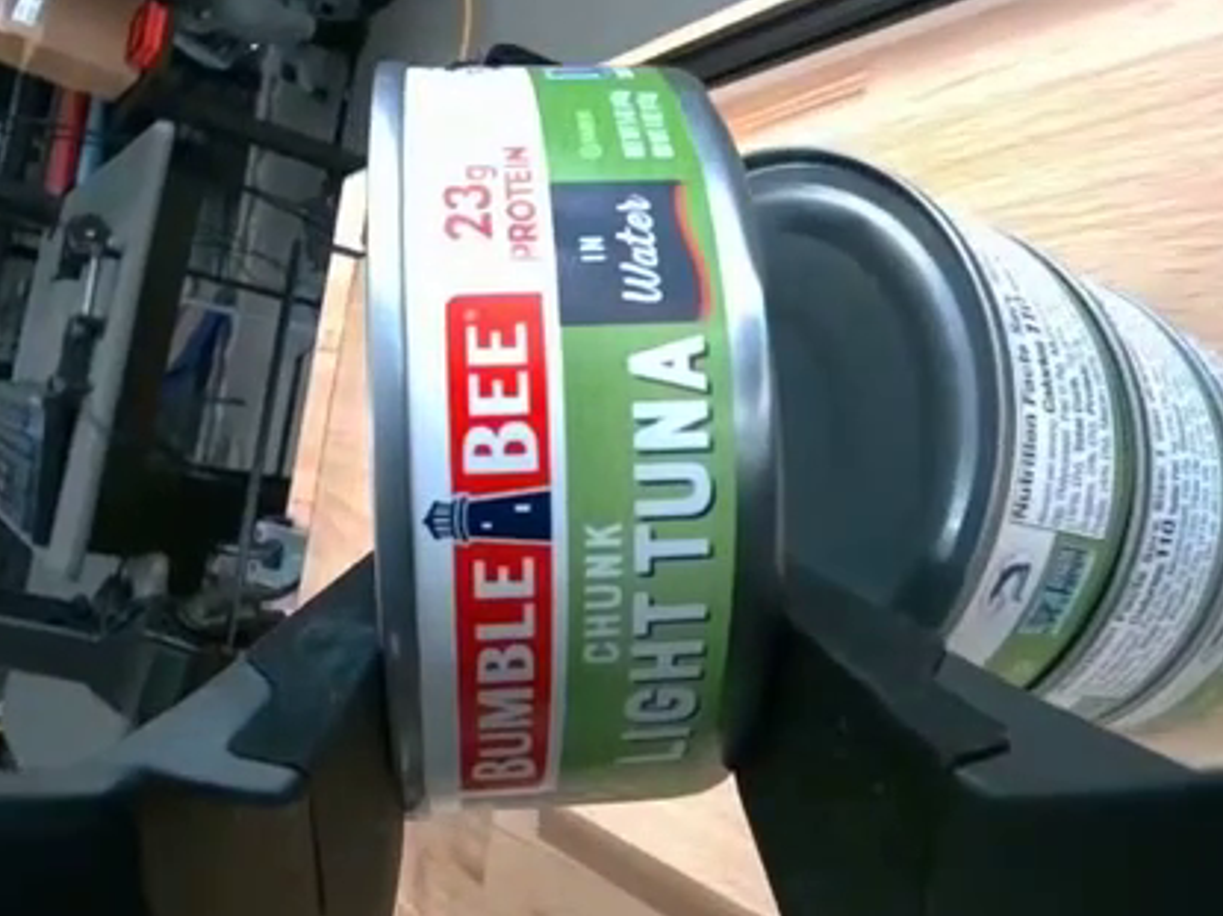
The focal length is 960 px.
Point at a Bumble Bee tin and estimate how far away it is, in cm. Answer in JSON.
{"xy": [558, 440], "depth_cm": 7.6}
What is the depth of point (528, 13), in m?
2.320
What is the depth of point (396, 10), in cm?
295.5
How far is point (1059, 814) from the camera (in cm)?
5.0
